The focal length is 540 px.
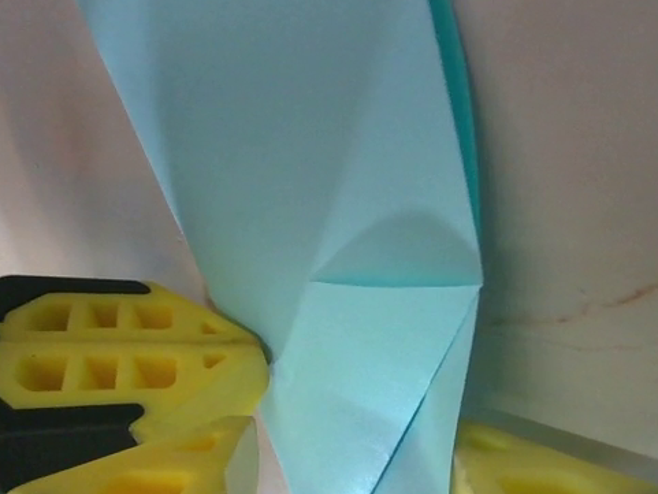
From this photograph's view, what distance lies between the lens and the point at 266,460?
168 mm

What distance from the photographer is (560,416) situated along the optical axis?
0.087m

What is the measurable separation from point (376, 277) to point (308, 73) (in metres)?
0.040

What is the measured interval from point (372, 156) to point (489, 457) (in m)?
0.052

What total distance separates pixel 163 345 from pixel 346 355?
48 mm

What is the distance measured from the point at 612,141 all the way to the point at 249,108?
0.236ft

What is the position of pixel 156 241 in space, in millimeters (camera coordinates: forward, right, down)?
(169, -54, -2)

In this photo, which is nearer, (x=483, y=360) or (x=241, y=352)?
(x=483, y=360)

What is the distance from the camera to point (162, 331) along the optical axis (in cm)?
13.7

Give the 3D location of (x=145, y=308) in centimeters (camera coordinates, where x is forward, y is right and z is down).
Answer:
(14.4, -4.9, 1.6)

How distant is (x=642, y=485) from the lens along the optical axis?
0.066 meters

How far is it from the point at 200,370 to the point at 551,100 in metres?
0.097

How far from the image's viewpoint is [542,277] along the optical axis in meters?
0.080

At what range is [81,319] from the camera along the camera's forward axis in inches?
5.32

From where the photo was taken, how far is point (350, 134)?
0.317 feet

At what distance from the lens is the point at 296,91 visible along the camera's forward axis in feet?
0.336

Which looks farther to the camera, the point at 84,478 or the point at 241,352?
the point at 241,352

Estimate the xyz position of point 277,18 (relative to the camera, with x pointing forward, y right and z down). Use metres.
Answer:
(0.099, -0.010, -0.042)

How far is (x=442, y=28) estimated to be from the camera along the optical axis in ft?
0.254

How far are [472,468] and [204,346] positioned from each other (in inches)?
3.23

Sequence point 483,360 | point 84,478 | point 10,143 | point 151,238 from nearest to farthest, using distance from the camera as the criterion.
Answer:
point 84,478, point 483,360, point 151,238, point 10,143

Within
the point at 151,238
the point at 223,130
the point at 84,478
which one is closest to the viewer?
the point at 84,478

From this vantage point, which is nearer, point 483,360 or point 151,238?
point 483,360
